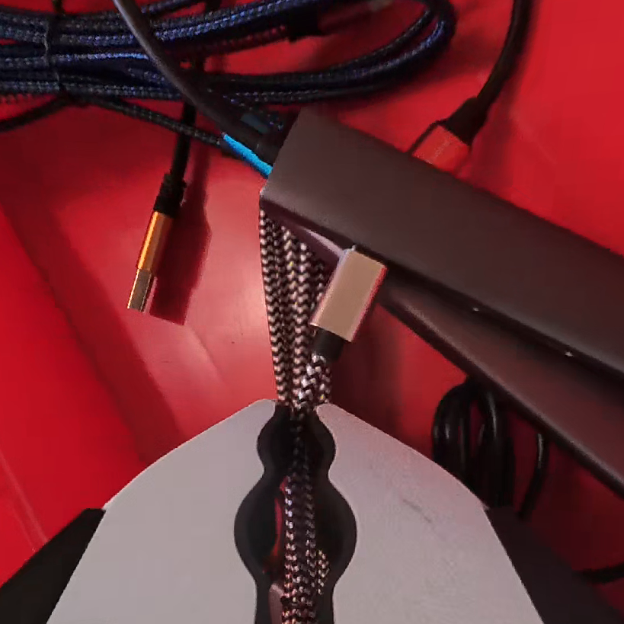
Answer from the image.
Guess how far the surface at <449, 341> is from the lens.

128 mm

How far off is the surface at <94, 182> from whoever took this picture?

218 mm

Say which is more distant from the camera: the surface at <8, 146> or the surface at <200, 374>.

The surface at <8, 146>

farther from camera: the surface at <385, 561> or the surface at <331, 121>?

The surface at <331, 121>

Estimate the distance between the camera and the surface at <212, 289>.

195 mm

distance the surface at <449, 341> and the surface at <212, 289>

90 mm

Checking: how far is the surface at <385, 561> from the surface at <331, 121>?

86 mm

